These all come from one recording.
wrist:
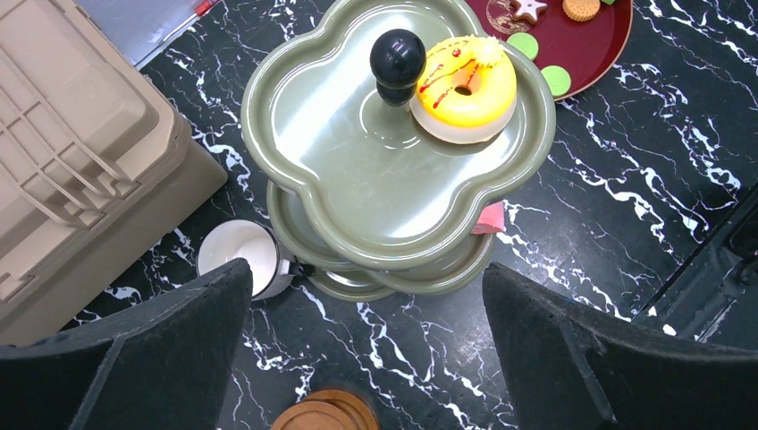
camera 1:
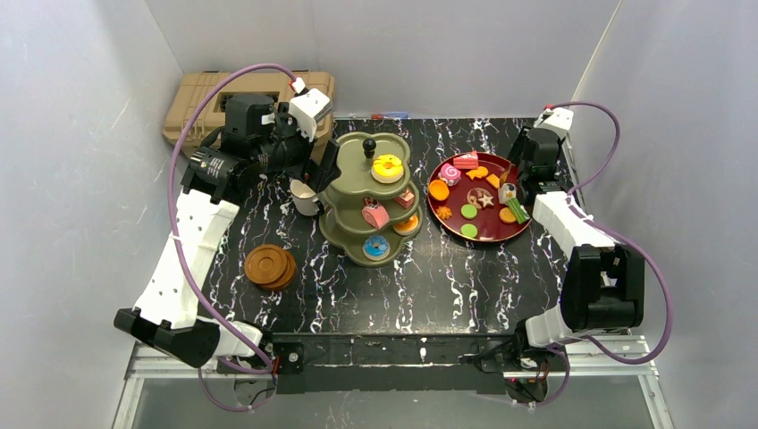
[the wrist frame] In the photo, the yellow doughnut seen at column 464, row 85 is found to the right of the gripper.
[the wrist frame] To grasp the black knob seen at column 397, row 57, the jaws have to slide right.
